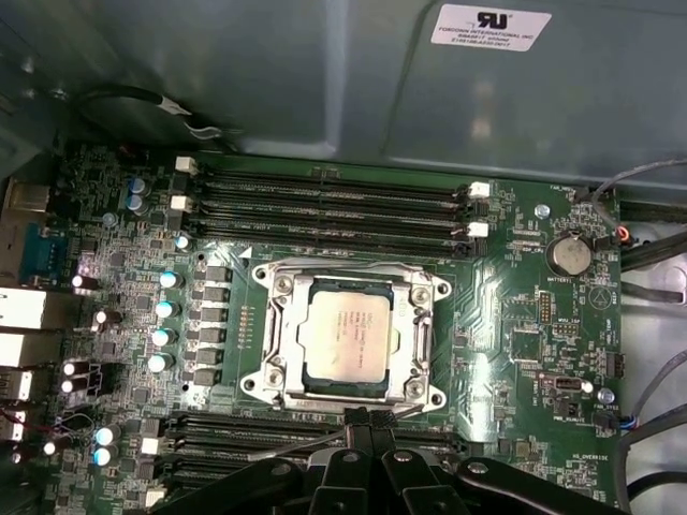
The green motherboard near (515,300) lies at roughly 22.2 cm from the camera.
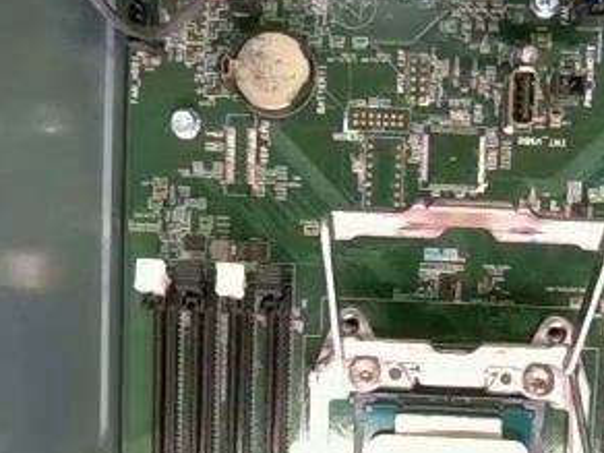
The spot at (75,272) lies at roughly 20.8 cm from the camera.
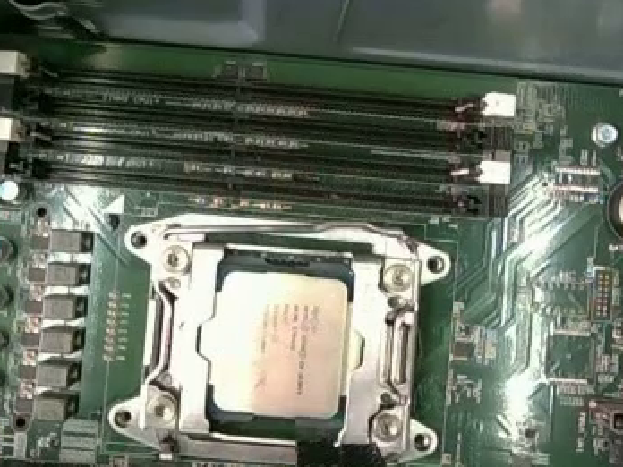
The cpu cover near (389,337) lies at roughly 22.0 cm from the camera.
